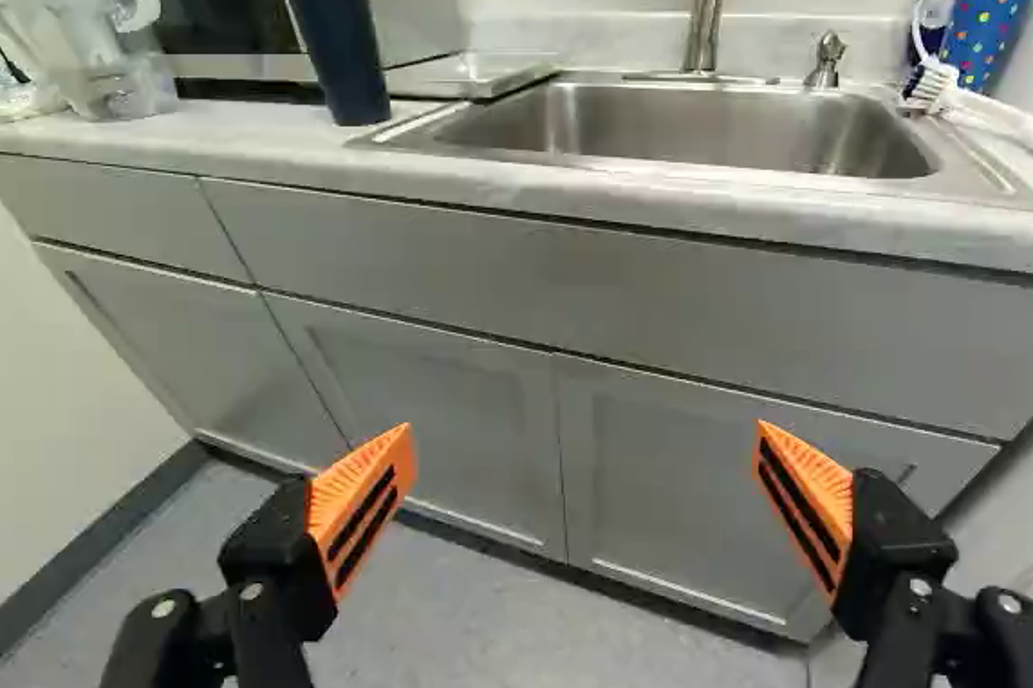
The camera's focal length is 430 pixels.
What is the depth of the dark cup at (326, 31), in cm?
47.5
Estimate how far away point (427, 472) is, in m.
0.81
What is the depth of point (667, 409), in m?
0.50
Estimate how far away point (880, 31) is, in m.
0.69
